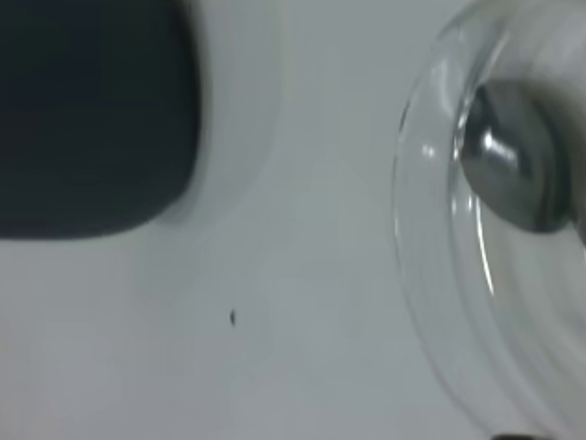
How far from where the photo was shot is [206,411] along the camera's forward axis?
358 millimetres

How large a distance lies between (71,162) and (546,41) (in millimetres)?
164

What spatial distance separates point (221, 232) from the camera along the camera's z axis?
0.34 meters

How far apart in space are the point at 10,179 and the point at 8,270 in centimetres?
28.5

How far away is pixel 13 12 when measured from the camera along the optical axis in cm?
31.3

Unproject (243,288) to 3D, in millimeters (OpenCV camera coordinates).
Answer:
(-14, 20, 325)

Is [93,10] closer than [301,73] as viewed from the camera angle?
No

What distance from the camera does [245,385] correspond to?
329 millimetres

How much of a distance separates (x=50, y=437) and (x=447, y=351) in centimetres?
34.6

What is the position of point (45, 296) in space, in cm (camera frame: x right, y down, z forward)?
(-11.4, 3.5, 52.7)

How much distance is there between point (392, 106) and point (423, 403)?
0.07 m

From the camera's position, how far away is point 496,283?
0.22m

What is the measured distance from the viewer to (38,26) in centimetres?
31.4

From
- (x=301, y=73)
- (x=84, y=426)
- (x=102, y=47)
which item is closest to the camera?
(x=301, y=73)

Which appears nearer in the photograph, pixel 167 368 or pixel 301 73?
pixel 301 73

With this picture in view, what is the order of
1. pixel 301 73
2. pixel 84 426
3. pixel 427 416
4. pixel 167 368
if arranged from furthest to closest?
pixel 84 426
pixel 167 368
pixel 301 73
pixel 427 416

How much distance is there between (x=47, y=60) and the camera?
1.027ft

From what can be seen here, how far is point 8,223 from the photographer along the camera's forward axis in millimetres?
329

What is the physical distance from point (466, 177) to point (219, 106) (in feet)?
0.43

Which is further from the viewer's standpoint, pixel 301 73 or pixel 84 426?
pixel 84 426

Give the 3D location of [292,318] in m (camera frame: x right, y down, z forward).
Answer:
(0.000, 0.026, 0.298)

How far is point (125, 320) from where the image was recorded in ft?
1.39

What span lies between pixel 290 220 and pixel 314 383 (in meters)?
0.04
